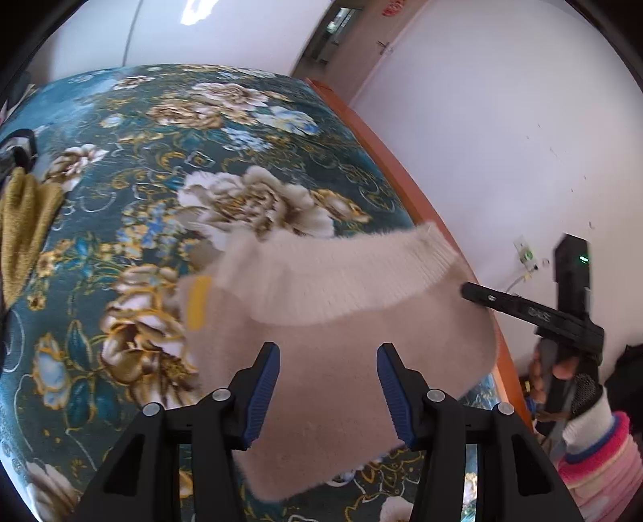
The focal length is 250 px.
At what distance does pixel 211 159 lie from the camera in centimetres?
38.7

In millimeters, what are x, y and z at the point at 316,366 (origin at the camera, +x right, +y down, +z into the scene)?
(-6, 61, 176)

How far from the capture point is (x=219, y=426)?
0.061 meters

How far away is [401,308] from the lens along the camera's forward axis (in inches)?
9.31

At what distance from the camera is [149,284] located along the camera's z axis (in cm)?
24.3

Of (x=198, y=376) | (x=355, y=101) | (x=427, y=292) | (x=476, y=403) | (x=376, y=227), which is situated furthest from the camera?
(x=355, y=101)

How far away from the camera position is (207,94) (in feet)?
1.722

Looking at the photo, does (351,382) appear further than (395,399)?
Yes

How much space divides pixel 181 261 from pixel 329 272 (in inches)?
7.57

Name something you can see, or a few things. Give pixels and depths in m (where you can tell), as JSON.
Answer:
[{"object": "beige sweater", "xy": [338, 385], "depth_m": 0.173}, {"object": "mustard knit garment", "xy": [24, 225]}, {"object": "floral teal bedspread", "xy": [168, 132], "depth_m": 0.377}]

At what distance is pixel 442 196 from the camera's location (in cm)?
159.3

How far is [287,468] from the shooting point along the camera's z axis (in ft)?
0.434

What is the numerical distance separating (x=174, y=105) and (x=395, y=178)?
2.163 ft

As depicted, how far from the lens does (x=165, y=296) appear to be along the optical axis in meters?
0.247

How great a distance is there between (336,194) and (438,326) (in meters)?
0.348

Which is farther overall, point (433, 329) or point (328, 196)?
point (328, 196)

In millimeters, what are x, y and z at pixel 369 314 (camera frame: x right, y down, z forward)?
(39, 27, 216)

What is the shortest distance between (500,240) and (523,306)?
148.7 cm
